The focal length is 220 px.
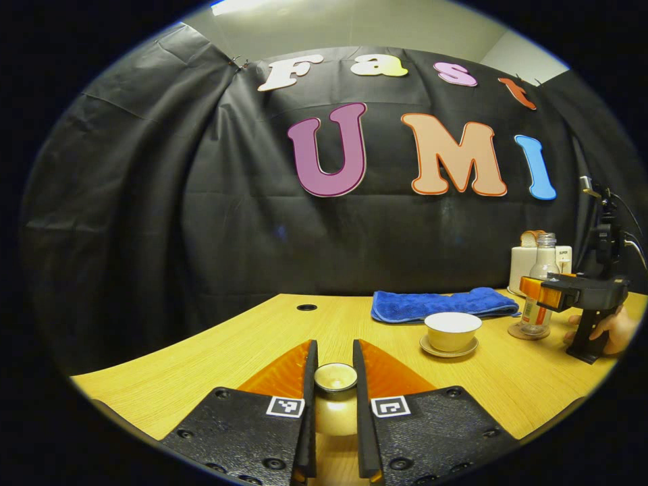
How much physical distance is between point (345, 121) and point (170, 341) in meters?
0.89

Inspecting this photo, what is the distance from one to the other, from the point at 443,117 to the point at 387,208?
0.43 m

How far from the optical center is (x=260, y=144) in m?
0.67

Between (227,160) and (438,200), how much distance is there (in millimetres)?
682

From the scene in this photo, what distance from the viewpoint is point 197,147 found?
56.7cm

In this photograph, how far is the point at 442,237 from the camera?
0.56 meters

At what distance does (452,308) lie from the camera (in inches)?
13.59

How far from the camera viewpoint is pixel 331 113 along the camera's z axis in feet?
1.72

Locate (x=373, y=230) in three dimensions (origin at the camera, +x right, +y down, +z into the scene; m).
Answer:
(0.143, -0.041, 0.611)

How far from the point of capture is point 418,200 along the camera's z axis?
569 mm

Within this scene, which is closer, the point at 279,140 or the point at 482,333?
the point at 482,333

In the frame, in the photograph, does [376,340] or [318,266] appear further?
[318,266]

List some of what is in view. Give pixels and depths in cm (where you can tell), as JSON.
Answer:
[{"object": "bottle", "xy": [542, 270]}, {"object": "open teacup", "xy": [452, 329], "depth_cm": 22.8}, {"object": "folded blue towel", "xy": [441, 304], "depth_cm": 37.4}, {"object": "cream teacup lid", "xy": [336, 405], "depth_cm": 8.2}, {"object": "wooden table", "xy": [228, 351], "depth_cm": 25.7}]

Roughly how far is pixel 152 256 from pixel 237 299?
314mm

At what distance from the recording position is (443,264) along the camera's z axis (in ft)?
1.85

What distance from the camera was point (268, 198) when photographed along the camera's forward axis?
677mm

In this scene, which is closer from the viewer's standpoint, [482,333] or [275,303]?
[482,333]

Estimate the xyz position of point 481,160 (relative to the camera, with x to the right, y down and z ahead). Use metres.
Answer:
(0.489, -0.302, 0.498)
